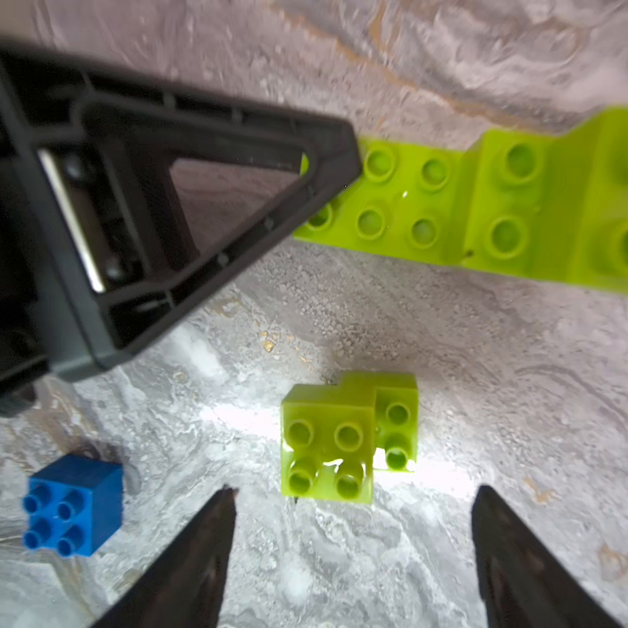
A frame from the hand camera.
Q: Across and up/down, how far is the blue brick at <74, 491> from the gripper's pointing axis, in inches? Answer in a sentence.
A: To center the blue brick at <74, 491> on the tool axis, the gripper moves 4.8in to the left and 2.0in down.
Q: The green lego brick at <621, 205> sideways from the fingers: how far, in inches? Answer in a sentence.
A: The horizontal offset in the image from the tool tip to the green lego brick at <621, 205> is 2.0in to the right.
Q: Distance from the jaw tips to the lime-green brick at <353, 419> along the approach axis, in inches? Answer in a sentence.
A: The approach depth from the fingertips to the lime-green brick at <353, 419> is about 1.0in.
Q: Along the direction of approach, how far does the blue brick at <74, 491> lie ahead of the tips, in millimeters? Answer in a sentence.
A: For the fingertips to be even with the blue brick at <74, 491>, the arm must advance 42mm.
